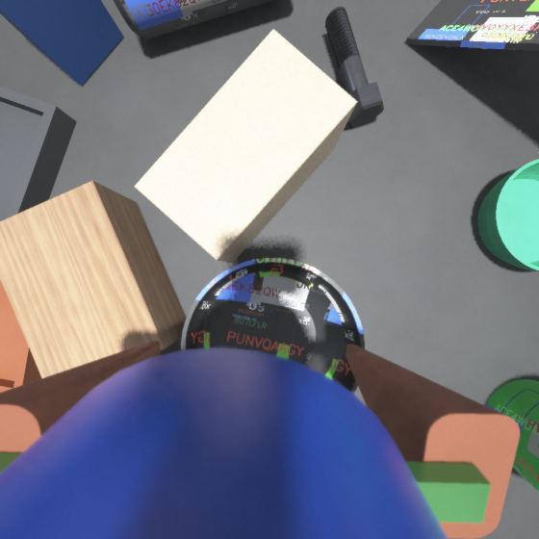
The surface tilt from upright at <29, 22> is 0°.
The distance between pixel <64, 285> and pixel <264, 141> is 14.6 centimetres.
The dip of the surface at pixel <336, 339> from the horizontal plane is 43°.
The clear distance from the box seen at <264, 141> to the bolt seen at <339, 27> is 1.5 centimetres.
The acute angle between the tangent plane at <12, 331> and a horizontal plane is 0°.
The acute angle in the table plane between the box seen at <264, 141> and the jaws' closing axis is 49°.
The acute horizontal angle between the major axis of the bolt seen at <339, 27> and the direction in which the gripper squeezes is 72°.
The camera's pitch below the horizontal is 89°.
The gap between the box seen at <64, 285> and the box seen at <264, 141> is 2.4 centimetres.
